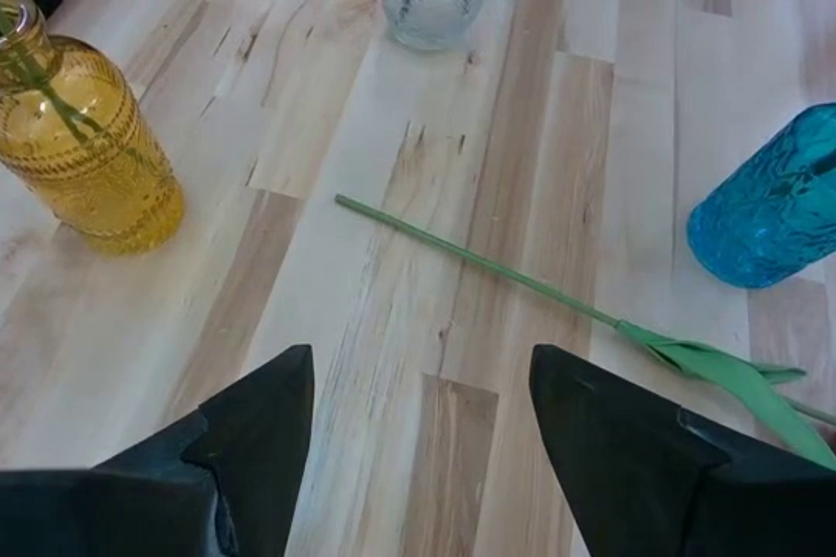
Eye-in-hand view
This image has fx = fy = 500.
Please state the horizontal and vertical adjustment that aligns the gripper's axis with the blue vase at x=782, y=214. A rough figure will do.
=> 19 cm to the right, 0 cm up
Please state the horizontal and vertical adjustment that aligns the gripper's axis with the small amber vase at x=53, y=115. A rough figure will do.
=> 14 cm to the left, 5 cm up
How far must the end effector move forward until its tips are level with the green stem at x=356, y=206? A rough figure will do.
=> ~20 cm
